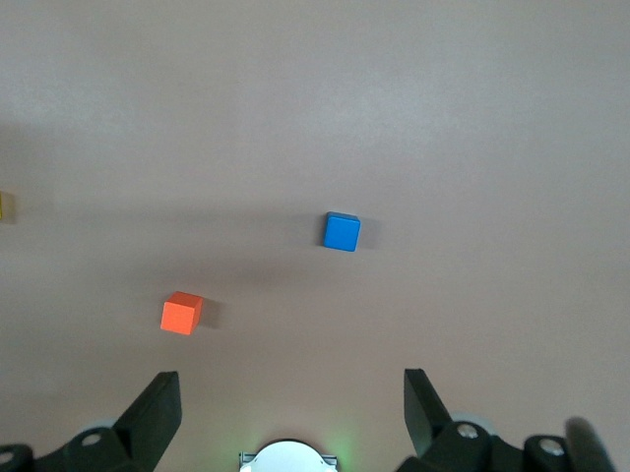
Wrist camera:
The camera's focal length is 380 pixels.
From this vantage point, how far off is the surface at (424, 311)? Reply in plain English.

It's 66.5 centimeters away.

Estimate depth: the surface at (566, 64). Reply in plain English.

Around 57.6 centimeters.

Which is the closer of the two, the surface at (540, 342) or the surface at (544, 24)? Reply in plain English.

The surface at (544, 24) is the nearer one.

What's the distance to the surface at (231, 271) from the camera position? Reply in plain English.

I'd say 65.2 centimeters.

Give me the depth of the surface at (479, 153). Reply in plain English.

The camera is 60.6 centimeters from the surface at (479, 153).

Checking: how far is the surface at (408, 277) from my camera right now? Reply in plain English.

Its depth is about 65.2 centimeters.

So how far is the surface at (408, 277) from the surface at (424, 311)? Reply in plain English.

It's about 6.9 centimeters.

